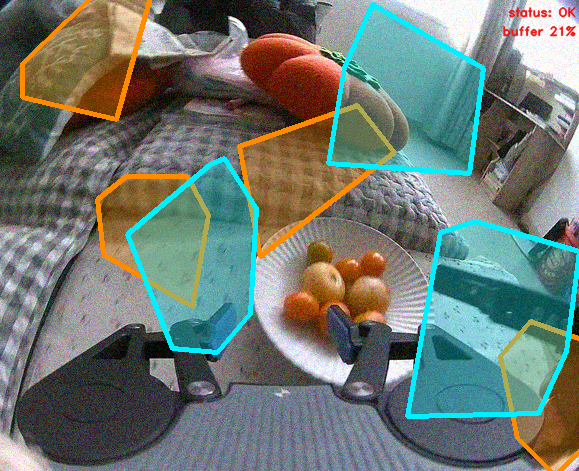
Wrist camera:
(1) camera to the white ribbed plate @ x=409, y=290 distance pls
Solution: 30.3 centimetres
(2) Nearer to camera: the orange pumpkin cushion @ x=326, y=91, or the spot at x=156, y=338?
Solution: the spot at x=156, y=338
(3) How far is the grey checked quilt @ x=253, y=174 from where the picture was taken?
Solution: 35.2 centimetres
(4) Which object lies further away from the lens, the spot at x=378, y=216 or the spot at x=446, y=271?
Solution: the spot at x=378, y=216
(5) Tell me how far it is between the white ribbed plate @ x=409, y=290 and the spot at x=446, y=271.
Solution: 17.6 centimetres
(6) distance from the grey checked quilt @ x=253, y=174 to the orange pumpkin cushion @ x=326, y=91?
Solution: 17.5 centimetres
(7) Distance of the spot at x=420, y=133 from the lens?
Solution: 204.5 centimetres
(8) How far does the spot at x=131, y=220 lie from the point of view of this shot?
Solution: 33.3 centimetres
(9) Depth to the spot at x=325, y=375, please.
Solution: 21.1 centimetres
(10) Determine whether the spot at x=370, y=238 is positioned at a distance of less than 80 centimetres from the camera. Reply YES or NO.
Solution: YES
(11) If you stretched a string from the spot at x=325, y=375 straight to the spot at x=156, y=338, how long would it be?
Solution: 16.6 centimetres
